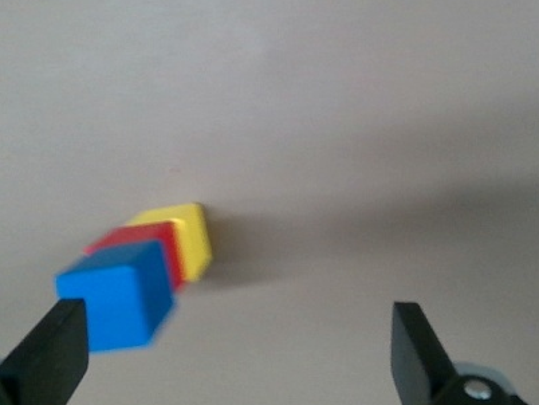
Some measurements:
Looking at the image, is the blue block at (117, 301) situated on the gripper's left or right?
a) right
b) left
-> b
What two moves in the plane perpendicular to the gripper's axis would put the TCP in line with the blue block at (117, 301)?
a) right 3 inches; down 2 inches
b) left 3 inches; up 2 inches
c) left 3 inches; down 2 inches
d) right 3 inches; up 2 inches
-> c
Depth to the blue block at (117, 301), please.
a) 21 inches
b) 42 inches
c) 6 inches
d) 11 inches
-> d
